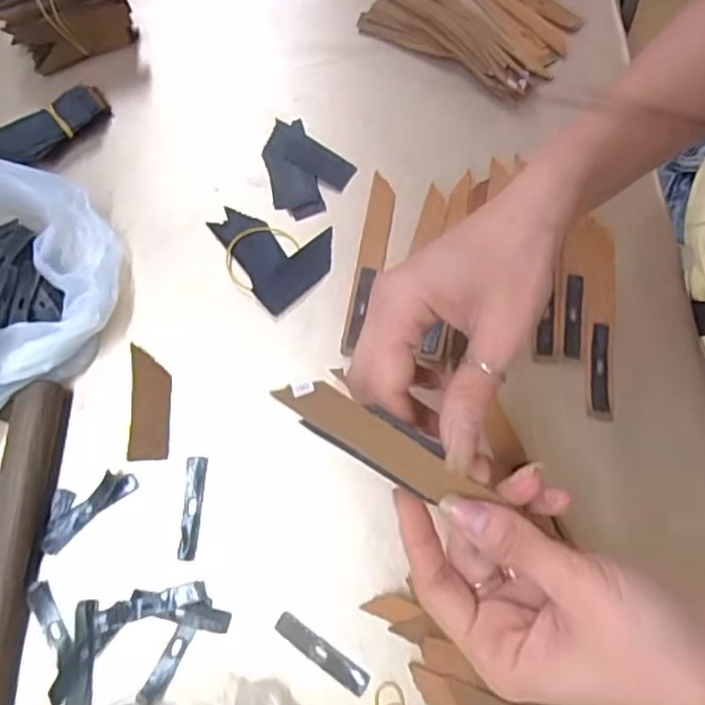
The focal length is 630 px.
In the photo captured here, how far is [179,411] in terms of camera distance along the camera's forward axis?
0.377 meters

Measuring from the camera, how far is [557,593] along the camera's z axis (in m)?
0.243

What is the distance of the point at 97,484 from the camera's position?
36.8 centimetres

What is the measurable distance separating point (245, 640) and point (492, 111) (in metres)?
0.357

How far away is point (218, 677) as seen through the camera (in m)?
0.343

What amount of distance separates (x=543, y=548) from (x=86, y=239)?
31.4 cm

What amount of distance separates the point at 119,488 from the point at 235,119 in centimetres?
25.3

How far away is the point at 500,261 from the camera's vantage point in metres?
0.264

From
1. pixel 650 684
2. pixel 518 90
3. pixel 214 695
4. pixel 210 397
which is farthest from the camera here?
pixel 518 90

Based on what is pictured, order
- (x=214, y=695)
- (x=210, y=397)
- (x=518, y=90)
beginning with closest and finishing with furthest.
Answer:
(x=214, y=695), (x=210, y=397), (x=518, y=90)

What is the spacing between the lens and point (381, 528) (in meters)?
0.361

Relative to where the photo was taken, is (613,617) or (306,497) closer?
(613,617)

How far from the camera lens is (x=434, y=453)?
0.264 metres

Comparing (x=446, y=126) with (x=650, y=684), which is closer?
(x=650, y=684)

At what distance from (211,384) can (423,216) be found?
6.69 inches

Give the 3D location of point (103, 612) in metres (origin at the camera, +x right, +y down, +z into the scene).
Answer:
(-0.125, 0.128, 0.346)

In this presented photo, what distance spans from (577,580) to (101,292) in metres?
0.288

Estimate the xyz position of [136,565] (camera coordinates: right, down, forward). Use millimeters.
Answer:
(-114, 110, 358)

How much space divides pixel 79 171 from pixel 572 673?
0.396m

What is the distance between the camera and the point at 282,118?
433mm

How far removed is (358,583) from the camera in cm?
35.6

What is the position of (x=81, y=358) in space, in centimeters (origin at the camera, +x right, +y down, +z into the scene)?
(-15.9, 0.1, 37.9)

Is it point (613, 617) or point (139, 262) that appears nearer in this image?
point (613, 617)
